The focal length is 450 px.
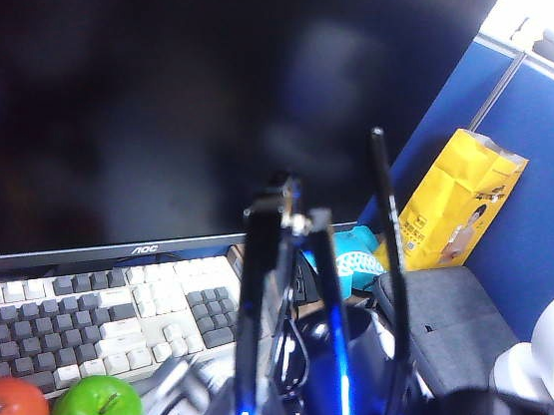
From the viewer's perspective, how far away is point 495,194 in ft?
2.434

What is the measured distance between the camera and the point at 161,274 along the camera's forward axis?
1.909 ft

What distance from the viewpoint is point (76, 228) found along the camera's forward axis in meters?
0.373

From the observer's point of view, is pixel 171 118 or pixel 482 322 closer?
pixel 171 118

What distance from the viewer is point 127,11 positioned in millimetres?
275

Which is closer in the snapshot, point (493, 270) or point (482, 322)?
point (482, 322)

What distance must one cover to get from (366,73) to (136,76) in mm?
215

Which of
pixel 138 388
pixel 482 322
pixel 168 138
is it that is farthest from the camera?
pixel 482 322

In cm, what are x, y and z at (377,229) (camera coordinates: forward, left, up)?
(91.4, -20.5, -4.6)

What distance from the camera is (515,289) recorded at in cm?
77.2

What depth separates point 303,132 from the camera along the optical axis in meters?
0.433

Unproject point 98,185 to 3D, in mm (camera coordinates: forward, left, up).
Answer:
(353, 137, 17)

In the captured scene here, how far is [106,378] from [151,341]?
0.283 feet

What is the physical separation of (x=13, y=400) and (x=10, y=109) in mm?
229

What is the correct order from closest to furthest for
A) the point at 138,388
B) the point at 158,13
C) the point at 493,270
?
the point at 158,13, the point at 138,388, the point at 493,270

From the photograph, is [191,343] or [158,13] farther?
[191,343]

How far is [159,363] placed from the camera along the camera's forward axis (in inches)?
19.76

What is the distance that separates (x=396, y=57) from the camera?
0.427 metres

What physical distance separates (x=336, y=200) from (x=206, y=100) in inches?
9.84

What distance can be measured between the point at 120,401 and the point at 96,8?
1.092 feet

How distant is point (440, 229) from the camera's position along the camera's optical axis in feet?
2.432

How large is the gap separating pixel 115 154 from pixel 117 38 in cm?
9.0

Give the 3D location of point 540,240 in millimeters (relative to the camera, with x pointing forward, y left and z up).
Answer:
(741, -437, -55)
